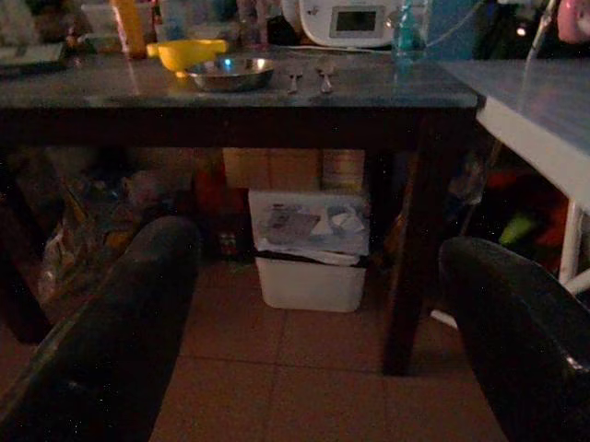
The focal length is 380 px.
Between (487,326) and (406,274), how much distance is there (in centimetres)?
70.0

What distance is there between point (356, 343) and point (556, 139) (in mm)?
776

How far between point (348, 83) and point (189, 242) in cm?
57.0

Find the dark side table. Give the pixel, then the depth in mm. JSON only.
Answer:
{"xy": [241, 92], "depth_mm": 575}

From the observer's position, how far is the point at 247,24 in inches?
38.58

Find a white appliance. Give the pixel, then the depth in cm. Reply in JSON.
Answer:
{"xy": [355, 20], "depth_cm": 85.1}

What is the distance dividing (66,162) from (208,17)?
629mm

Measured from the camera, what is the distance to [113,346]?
0.198 ft

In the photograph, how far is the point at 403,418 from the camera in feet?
2.79

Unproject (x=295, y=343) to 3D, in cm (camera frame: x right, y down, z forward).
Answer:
(-0.8, 34.0, 102.6)

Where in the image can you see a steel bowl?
(231, 75)

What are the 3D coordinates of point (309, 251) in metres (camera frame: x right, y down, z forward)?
(0.028, 0.082, 0.964)

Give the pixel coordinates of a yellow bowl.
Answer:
[189, 52]

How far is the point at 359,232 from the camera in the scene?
1.00 m

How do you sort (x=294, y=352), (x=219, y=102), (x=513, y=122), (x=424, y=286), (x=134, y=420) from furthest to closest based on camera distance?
(x=294, y=352)
(x=424, y=286)
(x=219, y=102)
(x=513, y=122)
(x=134, y=420)

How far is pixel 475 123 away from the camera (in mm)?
561

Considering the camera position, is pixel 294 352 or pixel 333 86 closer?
pixel 333 86

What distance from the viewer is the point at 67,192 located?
3.738 ft

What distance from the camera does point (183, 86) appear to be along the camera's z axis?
2.049ft

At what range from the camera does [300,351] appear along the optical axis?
3.298 feet

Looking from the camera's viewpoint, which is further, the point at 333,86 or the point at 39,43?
the point at 39,43
